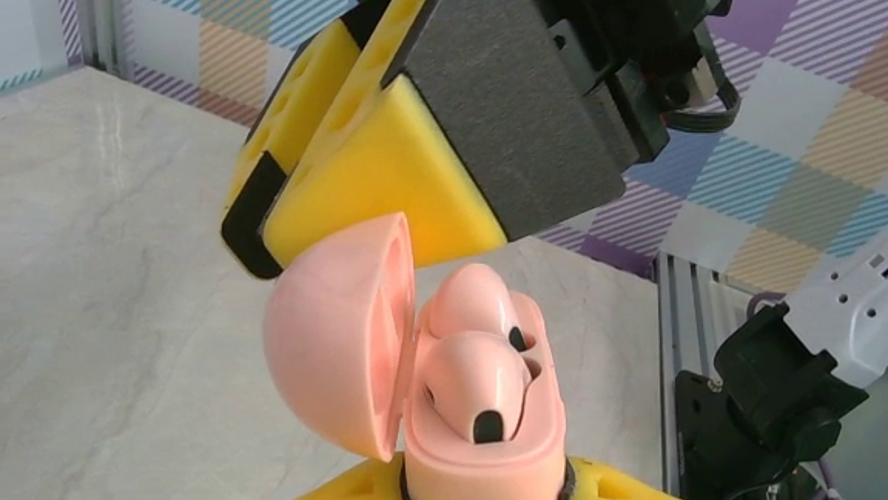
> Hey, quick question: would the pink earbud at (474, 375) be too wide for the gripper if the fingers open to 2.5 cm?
No.
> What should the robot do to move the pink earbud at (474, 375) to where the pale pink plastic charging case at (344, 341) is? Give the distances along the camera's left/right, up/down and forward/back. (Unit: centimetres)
1.5 cm to the left / 0.4 cm up / 0.2 cm forward.
